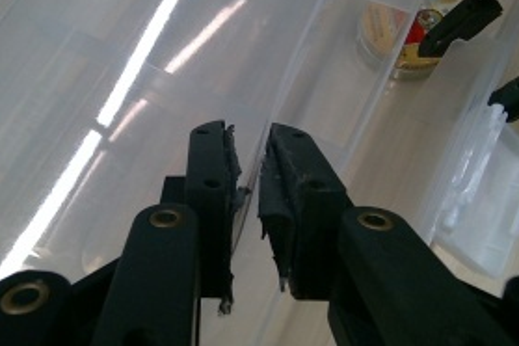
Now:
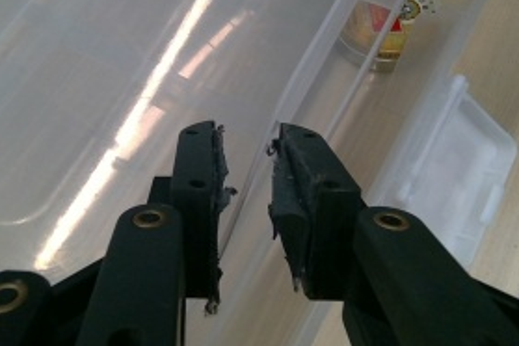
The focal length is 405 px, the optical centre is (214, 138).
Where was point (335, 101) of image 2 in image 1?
[362, 110]
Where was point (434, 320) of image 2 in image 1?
on the gripper
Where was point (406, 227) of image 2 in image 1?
on the gripper
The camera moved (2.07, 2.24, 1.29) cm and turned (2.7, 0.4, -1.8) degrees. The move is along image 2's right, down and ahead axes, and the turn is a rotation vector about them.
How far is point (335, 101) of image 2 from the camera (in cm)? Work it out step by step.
In image 1: (362, 110)
Lens distortion: small
With the camera's turn undone = (362, 110) rotated by (-2.7, -0.4, 1.8) degrees = (359, 134)
Parallax in y = 134 - 101 = 33 px
Pixels from centre = 134 - 138 = -4 px
Depth = (focal length × move down - pixels from centre × move ahead) / parallax = (405 × 2.24 - (-4) × 1.29) / 33 = (907.2 - (-5.16)) / 33 = 912.36 / 33 = 27.6 cm
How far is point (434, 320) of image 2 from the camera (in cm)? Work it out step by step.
In image 1: it moves with the camera, so can't triangulate
Depth ≈ 5.1 cm
